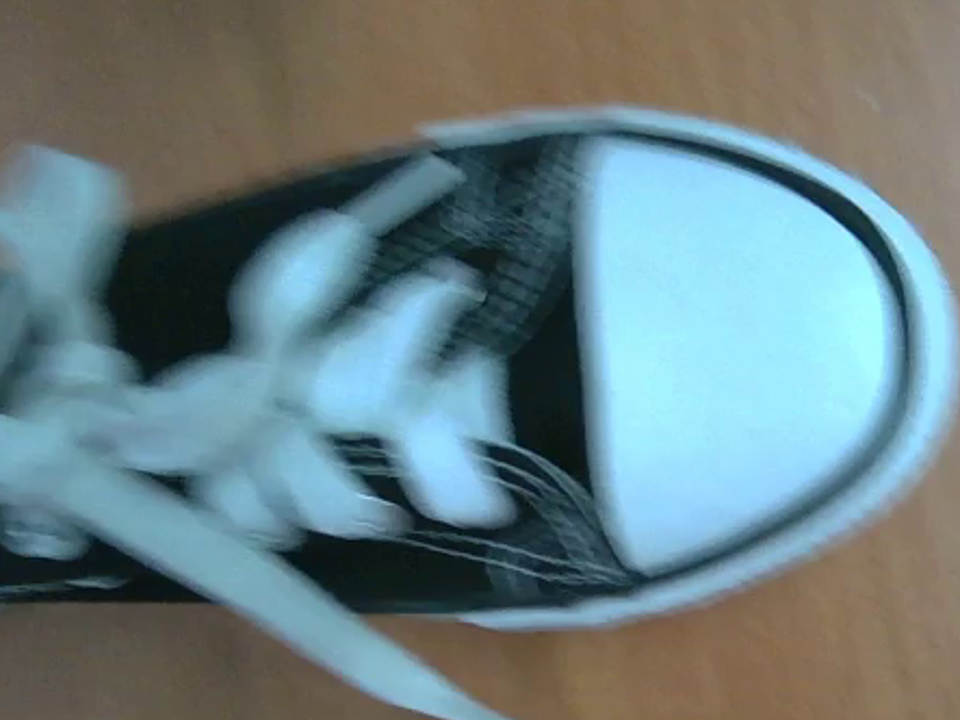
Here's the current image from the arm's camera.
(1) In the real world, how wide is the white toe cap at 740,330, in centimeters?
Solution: Approximately 4.6 cm
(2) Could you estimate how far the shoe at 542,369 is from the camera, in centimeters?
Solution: Approximately 13.0 cm
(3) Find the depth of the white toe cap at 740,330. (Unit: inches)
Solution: Approximately 4.9 in
